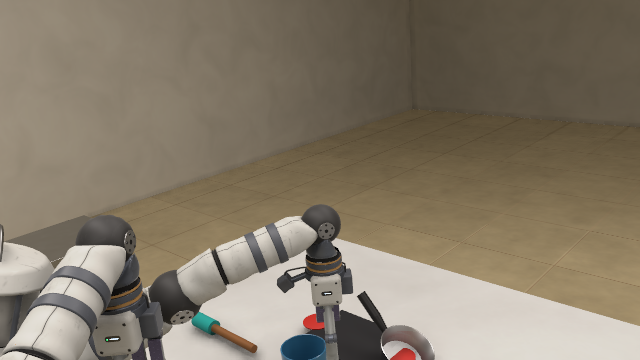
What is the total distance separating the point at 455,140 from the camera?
6.21 meters

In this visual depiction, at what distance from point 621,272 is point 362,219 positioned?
174.4 cm

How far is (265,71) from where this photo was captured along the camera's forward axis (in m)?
5.95

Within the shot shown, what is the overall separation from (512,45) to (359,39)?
182.9cm

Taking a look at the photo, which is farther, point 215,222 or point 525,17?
point 525,17

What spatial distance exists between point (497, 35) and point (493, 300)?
6073 millimetres

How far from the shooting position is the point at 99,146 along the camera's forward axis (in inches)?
186.60

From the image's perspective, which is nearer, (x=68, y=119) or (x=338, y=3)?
(x=68, y=119)

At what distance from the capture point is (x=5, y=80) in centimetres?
414.0

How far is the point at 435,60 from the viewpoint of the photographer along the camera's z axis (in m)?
7.58

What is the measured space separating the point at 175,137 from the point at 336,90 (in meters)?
2.28

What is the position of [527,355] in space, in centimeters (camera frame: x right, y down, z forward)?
(44.9, 38.0, 123.5)

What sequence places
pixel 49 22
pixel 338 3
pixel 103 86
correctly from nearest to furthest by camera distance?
pixel 49 22, pixel 103 86, pixel 338 3

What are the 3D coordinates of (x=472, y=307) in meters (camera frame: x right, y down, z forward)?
(0.384, 0.321, 1.436)

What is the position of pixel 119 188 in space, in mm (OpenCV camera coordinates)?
(-1733, 73, 4930)

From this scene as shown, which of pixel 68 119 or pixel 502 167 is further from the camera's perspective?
pixel 502 167

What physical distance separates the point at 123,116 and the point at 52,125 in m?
0.60

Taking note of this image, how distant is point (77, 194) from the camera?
4663 mm

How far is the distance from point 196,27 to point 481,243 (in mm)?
3241

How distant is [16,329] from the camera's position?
682mm

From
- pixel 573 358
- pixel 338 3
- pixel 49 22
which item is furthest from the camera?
pixel 338 3

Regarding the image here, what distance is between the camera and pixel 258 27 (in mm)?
5789

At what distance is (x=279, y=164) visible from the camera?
230.52 inches
